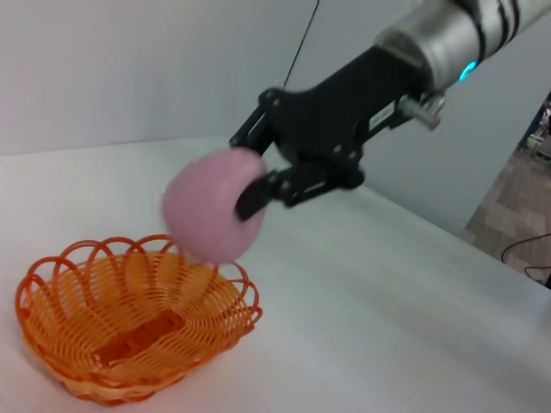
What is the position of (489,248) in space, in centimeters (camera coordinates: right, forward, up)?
(101.8, 245.2, -18.3)

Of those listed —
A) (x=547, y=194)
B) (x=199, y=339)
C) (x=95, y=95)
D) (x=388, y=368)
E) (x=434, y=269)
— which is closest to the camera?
(x=199, y=339)

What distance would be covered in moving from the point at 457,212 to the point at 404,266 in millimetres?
240

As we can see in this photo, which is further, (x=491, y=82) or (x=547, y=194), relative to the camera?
(x=547, y=194)

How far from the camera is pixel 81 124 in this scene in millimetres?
557

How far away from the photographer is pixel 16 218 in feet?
1.371

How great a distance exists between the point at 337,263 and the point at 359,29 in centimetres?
43.8

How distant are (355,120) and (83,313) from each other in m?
0.202

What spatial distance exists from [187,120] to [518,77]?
18.52 inches

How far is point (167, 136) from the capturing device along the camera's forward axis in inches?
27.50

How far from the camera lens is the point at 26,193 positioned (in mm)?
455

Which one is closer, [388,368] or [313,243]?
[388,368]

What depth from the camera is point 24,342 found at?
0.313 meters

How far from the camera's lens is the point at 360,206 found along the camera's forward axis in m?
0.772

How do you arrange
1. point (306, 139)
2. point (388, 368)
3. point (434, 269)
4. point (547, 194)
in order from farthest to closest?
point (547, 194) → point (434, 269) → point (388, 368) → point (306, 139)

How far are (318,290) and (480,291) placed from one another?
270mm

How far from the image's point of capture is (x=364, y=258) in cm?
61.1

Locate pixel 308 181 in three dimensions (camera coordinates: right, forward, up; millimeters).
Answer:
(21, 286, 15)

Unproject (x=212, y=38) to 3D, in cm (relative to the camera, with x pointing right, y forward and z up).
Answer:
(-7.3, 66.6, 21.6)

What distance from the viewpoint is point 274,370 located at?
376 millimetres

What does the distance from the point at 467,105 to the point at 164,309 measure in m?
0.598

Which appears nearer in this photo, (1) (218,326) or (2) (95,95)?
(1) (218,326)

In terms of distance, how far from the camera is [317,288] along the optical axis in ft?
1.657
